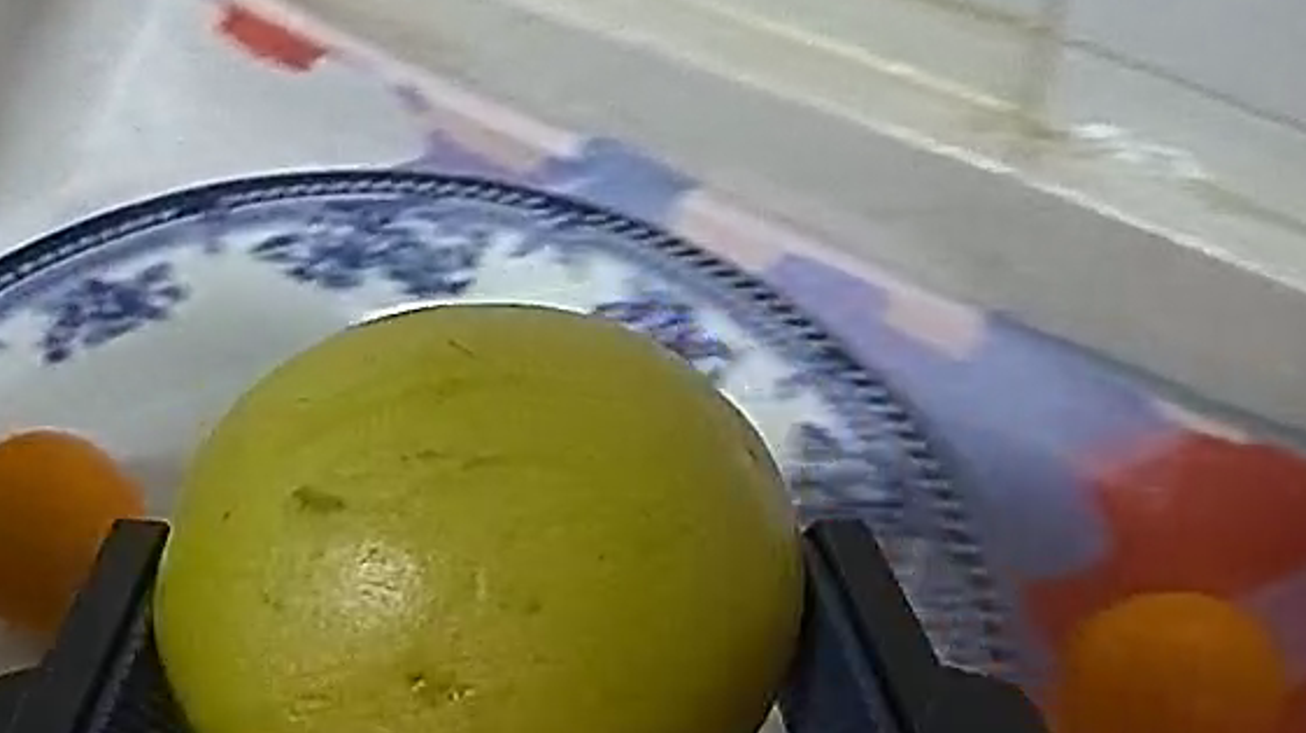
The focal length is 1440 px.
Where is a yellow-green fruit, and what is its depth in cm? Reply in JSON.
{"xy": [485, 564], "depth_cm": 9.4}
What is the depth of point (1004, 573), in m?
0.22
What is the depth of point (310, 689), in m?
0.09
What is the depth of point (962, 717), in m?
0.09
